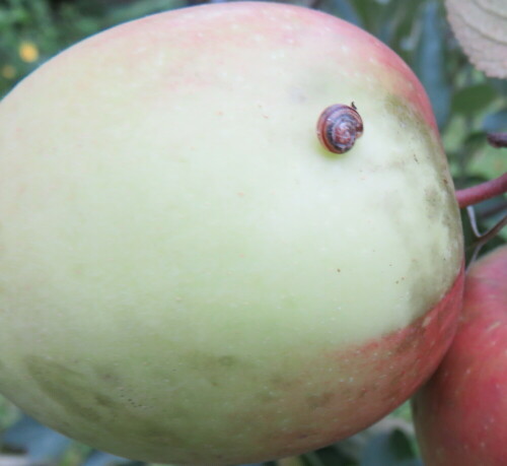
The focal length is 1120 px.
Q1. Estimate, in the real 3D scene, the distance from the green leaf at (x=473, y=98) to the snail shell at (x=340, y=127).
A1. The distance separating the green leaf at (x=473, y=98) and the snail shell at (x=340, y=127) is roughly 0.157 m.

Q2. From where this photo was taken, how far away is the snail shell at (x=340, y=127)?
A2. The snail shell at (x=340, y=127) has a depth from the camera of 0.177 m.

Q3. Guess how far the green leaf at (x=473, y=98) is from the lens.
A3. The green leaf at (x=473, y=98) lies at roughly 0.324 m from the camera.

